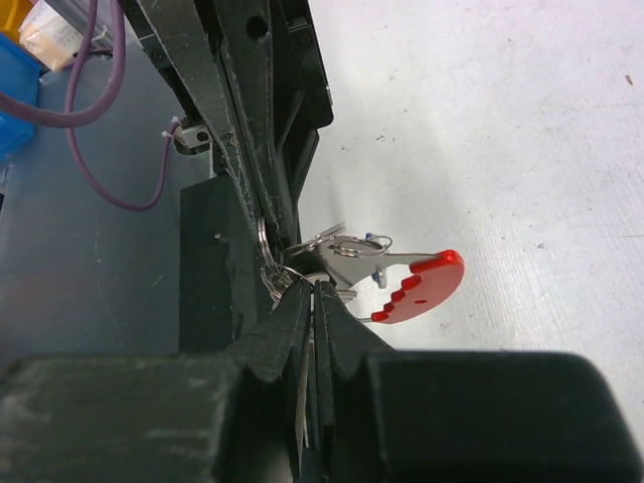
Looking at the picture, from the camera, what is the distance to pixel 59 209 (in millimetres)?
606

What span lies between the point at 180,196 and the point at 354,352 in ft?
1.59

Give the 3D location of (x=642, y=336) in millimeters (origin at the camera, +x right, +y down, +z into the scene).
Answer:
(244, 73, 296)

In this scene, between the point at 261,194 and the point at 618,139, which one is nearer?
the point at 261,194

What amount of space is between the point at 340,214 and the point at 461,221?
124 mm

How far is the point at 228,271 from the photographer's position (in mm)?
451

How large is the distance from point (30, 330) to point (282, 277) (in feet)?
1.80

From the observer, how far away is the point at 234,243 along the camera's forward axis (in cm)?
46.1

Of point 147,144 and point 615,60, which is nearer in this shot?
point 615,60

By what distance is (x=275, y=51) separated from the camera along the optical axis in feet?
0.54

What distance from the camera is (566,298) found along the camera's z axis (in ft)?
1.06

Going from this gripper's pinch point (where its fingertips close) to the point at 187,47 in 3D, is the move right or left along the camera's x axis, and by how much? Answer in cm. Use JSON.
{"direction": "left", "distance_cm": 4.6}

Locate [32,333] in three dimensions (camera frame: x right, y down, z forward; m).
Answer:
(-0.388, 0.126, 0.530)

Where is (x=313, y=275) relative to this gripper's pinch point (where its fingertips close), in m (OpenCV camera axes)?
(0.000, -0.006, 0.001)

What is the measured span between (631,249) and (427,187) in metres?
0.18

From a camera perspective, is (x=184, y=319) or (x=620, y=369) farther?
(x=184, y=319)

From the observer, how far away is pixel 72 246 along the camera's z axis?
0.56 metres

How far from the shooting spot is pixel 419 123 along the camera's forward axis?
1.423ft

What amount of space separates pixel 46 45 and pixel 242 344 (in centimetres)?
84.5

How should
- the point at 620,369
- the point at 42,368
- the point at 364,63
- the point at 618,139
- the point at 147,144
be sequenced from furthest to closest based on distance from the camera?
1. the point at 147,144
2. the point at 364,63
3. the point at 618,139
4. the point at 620,369
5. the point at 42,368

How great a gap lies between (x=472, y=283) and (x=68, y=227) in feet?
1.84

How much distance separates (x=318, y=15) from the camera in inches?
21.85

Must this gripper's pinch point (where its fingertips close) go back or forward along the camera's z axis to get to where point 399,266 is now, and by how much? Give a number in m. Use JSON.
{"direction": "forward", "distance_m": 0.233}

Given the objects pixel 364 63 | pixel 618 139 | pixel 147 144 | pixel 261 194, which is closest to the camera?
pixel 261 194

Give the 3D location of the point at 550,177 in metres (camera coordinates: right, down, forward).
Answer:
(0.213, -0.058, 0.362)

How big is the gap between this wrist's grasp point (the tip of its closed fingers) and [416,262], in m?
0.04

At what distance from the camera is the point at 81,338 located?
1.625 feet
